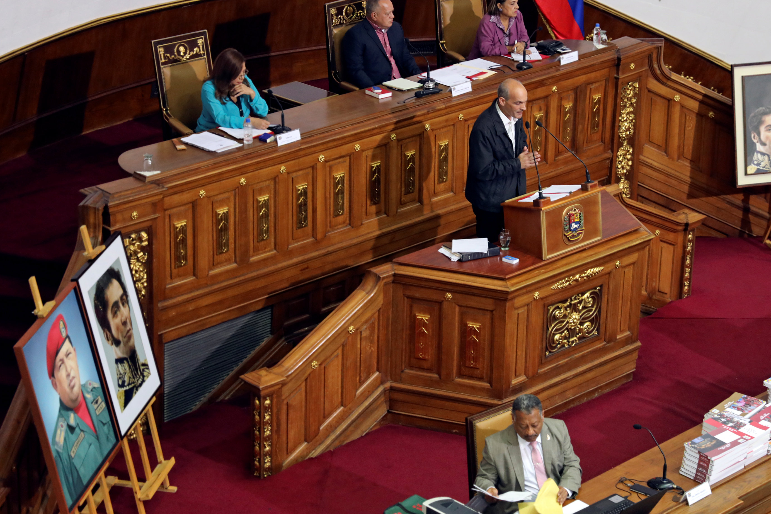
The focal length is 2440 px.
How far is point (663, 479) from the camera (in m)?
9.422
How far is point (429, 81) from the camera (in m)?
13.937
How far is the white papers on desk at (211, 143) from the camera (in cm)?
1219.5
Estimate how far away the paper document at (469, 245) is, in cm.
1233.6
